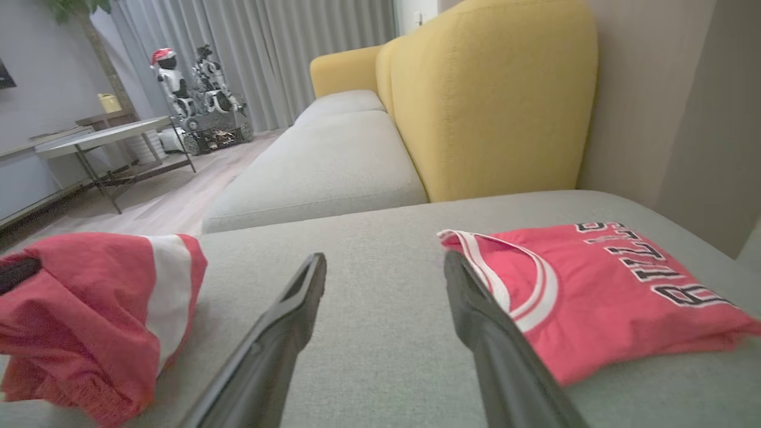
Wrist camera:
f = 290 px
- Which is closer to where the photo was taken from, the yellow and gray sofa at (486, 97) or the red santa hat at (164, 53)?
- The yellow and gray sofa.
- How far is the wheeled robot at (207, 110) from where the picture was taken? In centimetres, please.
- 312.3 centimetres.
